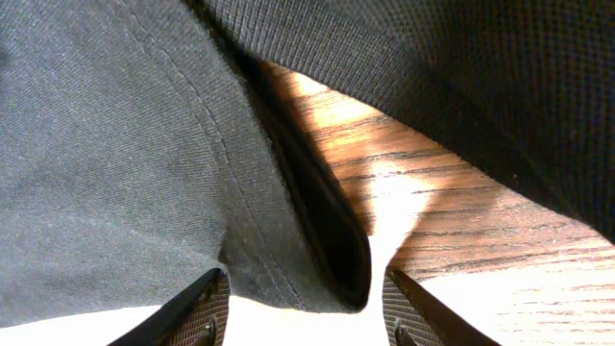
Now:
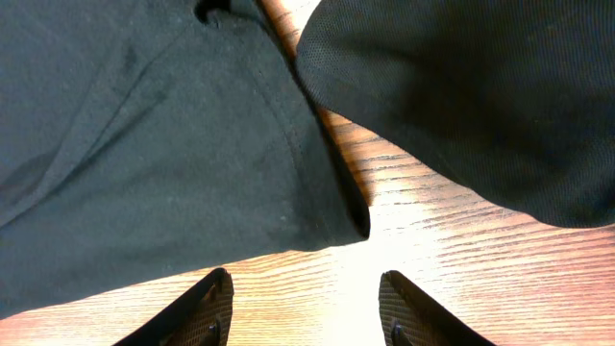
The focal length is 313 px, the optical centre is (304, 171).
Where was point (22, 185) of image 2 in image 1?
out of view
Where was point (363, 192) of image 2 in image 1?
[359, 214]
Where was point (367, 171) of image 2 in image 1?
[365, 177]
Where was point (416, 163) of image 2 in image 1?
[461, 166]
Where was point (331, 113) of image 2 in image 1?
[290, 72]
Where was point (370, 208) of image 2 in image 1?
[371, 236]
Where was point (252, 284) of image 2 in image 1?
hidden
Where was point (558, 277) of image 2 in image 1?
out of view
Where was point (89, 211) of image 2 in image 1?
out of view
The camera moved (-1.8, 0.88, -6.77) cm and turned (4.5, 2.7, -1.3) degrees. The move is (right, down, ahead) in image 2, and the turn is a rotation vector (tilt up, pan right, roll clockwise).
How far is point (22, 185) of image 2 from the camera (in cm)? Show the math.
In image 1: out of view, so can't triangulate
Estimated depth ≈ 22.1 cm
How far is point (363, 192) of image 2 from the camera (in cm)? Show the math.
In image 1: (359, 214)
Lens distortion: small
With the camera's turn undone = (359, 214) rotated by (-4.5, -2.7, 1.3) degrees = (343, 240)
Disparity in y = 240 - 192 = 48 px
Pixels from centre = 240 - 171 = 69 px
Depth = (focal length × move down - pixels from centre × move ahead) / disparity = (313 × 0.88 - 69 × (-6.77)) / 48 = (275.44 - (-467.13)) / 48 = 742.57 / 48 = 15.5 cm
